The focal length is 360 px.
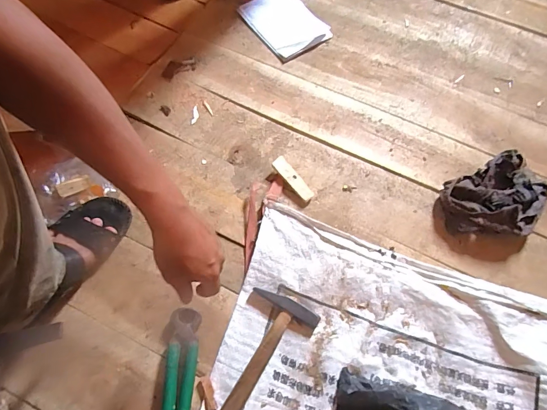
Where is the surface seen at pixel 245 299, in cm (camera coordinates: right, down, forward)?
(-4.8, 16.0, 60.7)

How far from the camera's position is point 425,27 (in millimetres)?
883

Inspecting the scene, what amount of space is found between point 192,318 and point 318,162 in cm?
37.7

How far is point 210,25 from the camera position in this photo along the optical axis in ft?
2.79

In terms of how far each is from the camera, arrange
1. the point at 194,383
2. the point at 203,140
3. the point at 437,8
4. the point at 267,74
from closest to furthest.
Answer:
1. the point at 194,383
2. the point at 203,140
3. the point at 267,74
4. the point at 437,8

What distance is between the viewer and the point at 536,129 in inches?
30.23

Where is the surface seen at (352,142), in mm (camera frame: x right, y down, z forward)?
(165, -130, 748)

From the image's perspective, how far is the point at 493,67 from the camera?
2.730 ft

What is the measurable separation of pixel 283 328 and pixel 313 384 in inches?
3.70

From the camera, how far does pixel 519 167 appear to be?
0.70 m

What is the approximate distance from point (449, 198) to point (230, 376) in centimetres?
49.5

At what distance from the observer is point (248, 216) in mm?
658

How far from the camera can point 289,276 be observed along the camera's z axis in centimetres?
61.4

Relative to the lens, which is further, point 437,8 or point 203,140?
point 437,8

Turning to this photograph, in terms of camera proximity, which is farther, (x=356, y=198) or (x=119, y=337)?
(x=356, y=198)

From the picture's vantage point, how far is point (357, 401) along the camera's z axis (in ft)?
1.67

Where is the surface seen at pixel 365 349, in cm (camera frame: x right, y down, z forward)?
(15.0, 23.5, 58.3)

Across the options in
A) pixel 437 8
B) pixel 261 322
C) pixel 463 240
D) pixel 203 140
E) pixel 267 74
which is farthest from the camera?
pixel 437 8

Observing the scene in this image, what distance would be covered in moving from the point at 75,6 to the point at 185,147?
19.33 inches

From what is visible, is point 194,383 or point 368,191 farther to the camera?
point 368,191

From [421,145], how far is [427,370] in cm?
43.1

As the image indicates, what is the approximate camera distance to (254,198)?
666mm

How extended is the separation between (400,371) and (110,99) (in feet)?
1.83
